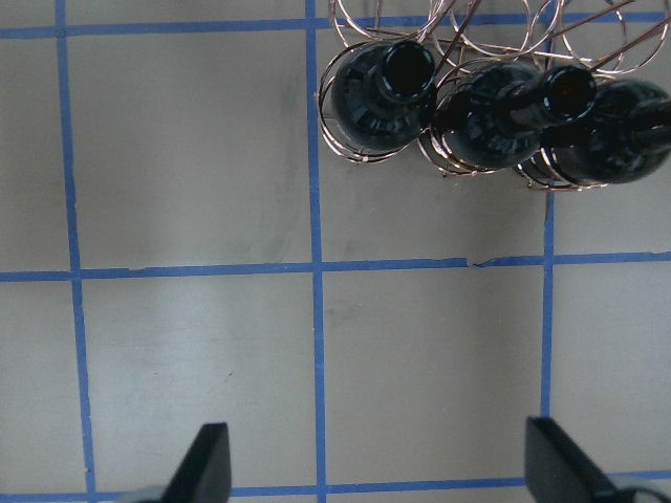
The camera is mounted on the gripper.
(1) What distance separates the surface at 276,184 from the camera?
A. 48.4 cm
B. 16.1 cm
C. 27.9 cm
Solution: A
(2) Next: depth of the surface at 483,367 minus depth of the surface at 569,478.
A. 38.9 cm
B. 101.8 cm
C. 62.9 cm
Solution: A
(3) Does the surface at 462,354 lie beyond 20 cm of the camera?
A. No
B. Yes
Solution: B
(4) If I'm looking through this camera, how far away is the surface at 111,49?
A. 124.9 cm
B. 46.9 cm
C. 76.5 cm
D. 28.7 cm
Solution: B
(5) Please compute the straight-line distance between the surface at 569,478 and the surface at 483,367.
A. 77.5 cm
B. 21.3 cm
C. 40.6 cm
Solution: C
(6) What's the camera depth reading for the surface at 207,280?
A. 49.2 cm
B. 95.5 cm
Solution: A
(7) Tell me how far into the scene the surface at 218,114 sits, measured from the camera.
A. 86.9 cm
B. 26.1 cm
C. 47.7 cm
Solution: C
